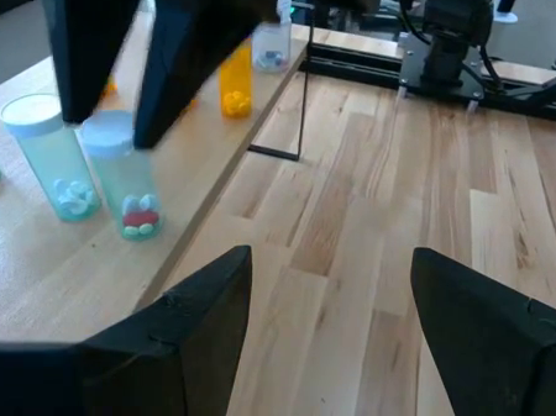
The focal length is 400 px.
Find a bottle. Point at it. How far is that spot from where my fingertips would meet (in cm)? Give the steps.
Where the fingertips would meet: pixel (339, 267), depth: about 11.0 cm
Bottle: pixel (30, 115), depth: about 16.9 cm
Forward = object depth - fingertip depth = 16.9 - 11.0 = 5.9 cm
Right of the fingertips: about -12.7 cm
Down from the fingertips: about -5.4 cm
Distance = sqrt(forward^2 + right^2 + down^2) = sqrt(5.9^2 + (-12.7)^2 + (-5.4)^2) = 15.0 cm
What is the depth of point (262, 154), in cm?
49.4
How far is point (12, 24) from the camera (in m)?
2.65
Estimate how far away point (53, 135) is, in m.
0.17
